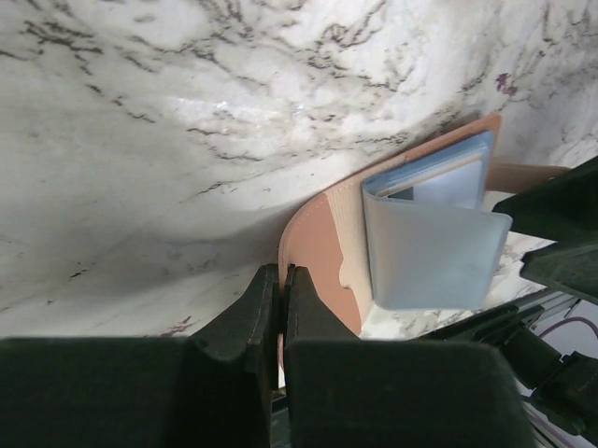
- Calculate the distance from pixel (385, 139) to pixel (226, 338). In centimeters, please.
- 12.0 cm or so.
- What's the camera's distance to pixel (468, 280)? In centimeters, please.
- Maybe 18.5 cm.
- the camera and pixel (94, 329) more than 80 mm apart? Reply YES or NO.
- YES
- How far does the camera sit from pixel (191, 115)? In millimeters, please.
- It's roughly 111 mm from the lens.
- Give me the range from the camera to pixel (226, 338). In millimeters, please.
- Its depth is about 78 mm.
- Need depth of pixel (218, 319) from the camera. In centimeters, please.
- That's 9.0 cm.
